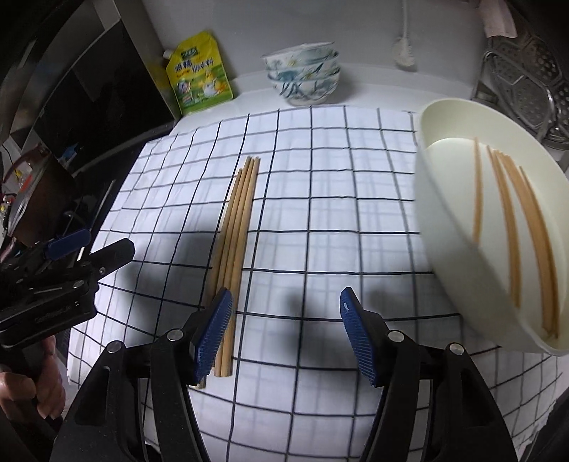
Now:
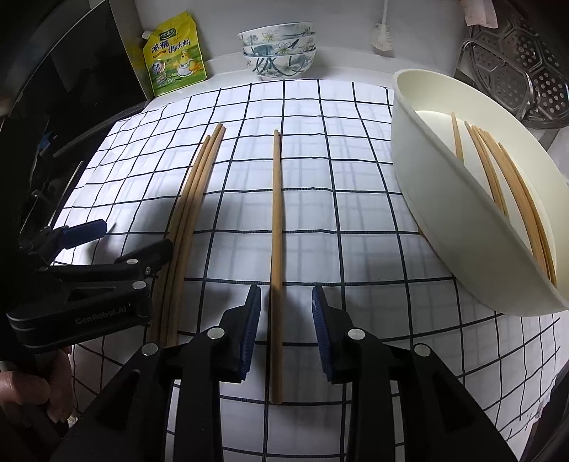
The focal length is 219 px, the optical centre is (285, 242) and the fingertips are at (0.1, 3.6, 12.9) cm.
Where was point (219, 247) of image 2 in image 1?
[256, 285]
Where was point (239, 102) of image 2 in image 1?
[269, 131]
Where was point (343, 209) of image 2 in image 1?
[366, 252]
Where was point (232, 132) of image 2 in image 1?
[264, 166]
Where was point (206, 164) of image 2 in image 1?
[242, 200]
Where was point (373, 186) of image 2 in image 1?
[395, 227]
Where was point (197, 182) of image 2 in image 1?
[234, 220]
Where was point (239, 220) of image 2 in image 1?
[275, 261]
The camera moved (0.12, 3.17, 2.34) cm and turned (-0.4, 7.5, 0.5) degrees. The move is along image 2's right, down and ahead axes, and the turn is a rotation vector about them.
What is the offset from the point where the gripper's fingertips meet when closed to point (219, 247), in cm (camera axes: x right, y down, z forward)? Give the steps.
Same point in image 1: (256, 285)
Lens distortion: small
With the camera's turn undone = (256, 285) rotated by (0.4, -7.5, -0.5) degrees = (227, 285)
Disparity in y = 285 - 247 = 38 px
Pixels from centre = 285 - 242 = 43 px
Depth = (focal length · move down - pixels from centre · move ahead) / disparity = (219 · 3.17 - 43 · 2.34) / 38 = (694.23 - 100.62) / 38 = 593.61 / 38 = 15.6 cm
Right of the camera ≈ -4.9 cm
Down from the camera ≈ 0.4 cm
From the fingertips = (right, down, depth) - fingertips = (-4.9, 0.4, 15.6) - (0.1, 3.6, 12.9) = (-5.0, -3.2, 2.7) cm
If I closed now, would that point be between the fingertips? no
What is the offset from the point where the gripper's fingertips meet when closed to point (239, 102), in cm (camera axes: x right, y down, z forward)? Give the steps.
Same point in image 1: (269, 131)
Lens distortion: too large to triangulate
Depth ≈ 24.4 cm
Right of the camera ≈ -6.1 cm
Down from the camera ≈ -18.5 cm
From the fingertips = (right, down, depth) - fingertips = (-6.1, -18.5, 24.4) - (0.1, 3.6, 12.9) = (-6.2, -22.1, 11.5) cm
If I closed now, would that point be between the fingertips? no
